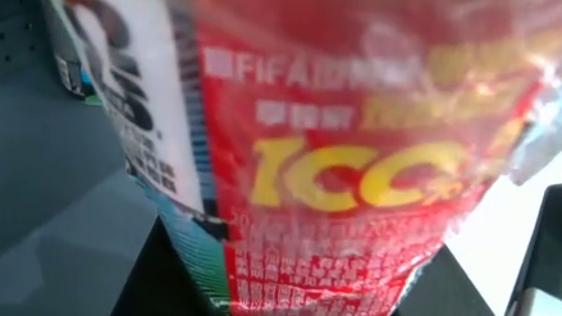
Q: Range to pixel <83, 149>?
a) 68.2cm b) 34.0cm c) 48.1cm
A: b
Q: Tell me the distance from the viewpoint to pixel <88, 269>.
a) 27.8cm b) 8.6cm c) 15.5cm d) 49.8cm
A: a
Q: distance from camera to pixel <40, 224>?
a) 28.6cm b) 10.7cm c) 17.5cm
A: a
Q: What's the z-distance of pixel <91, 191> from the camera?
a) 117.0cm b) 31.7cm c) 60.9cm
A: b
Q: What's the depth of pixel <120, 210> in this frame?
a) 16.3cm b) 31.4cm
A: b
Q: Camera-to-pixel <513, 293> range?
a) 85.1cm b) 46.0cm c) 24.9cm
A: b
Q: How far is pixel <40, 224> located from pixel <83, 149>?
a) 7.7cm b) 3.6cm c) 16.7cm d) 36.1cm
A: a
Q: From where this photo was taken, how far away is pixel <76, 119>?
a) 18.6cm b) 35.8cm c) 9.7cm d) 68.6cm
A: b
